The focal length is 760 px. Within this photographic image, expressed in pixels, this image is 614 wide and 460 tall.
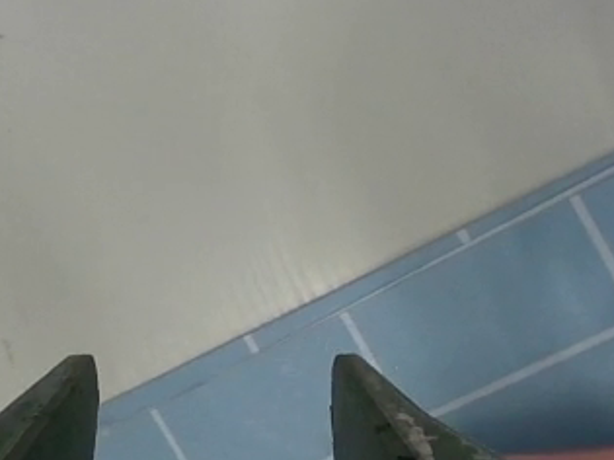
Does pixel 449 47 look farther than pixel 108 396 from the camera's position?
No

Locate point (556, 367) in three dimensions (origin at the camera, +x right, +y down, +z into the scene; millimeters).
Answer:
(81, 45, 256)

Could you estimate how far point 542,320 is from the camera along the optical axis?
0.255m

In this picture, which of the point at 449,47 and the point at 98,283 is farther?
the point at 98,283

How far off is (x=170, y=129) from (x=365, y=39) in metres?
0.073

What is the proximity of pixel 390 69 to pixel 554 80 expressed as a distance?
0.163ft

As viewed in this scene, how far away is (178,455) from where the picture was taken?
0.282 m

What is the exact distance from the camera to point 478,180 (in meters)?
0.253

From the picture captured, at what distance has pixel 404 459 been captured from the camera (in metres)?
0.094

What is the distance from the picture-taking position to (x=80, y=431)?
4.88 inches

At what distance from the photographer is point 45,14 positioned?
0.876 ft

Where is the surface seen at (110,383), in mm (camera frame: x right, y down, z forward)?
(-75, 59, 283)

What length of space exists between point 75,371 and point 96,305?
156 millimetres

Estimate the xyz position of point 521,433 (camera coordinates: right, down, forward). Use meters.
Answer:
(0.071, 0.069, 0.261)

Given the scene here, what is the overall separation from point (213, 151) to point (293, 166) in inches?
1.12

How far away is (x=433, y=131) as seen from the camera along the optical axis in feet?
0.830

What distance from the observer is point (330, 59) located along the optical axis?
0.255m

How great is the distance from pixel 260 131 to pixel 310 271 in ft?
0.168

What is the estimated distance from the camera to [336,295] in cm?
26.4

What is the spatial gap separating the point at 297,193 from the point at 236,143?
2.7 cm
